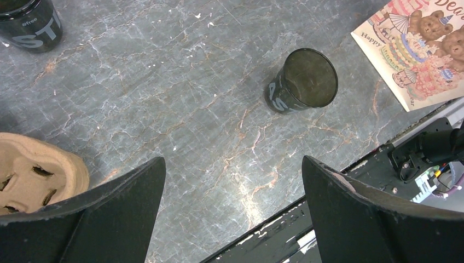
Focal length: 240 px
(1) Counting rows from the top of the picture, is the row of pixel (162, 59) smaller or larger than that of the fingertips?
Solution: smaller
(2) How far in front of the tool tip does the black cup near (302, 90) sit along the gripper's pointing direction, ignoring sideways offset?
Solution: 23.3 cm
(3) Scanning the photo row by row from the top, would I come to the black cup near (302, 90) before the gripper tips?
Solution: yes
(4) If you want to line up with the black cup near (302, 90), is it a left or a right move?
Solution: right
